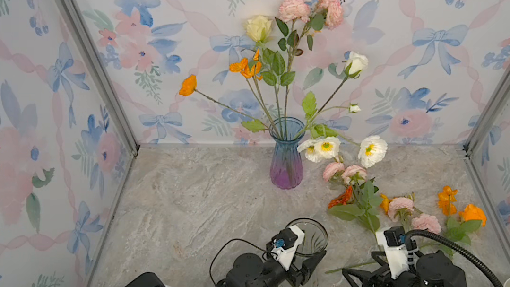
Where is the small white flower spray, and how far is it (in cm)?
(325, 142), 68.4 cm
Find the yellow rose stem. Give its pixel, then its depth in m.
(259, 29), 0.892 m
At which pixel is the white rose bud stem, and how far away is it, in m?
(356, 63), 0.836 m
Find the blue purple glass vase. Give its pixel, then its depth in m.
(287, 163), 1.051 m
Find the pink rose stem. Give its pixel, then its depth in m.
(296, 18), 0.854 m
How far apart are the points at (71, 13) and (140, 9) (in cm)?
16.3
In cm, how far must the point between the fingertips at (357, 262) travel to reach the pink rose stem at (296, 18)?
58.9
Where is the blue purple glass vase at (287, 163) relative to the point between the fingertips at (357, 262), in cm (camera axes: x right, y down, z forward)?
-14.7, -22.8, 29.5
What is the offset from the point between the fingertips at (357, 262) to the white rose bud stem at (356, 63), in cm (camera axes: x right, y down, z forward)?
1.4, -45.3, 8.0
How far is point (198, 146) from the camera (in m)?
1.243
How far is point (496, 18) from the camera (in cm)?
92.2
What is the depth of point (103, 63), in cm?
101.5
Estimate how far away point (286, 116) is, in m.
0.990
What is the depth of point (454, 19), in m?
0.929
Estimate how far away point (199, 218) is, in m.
1.049
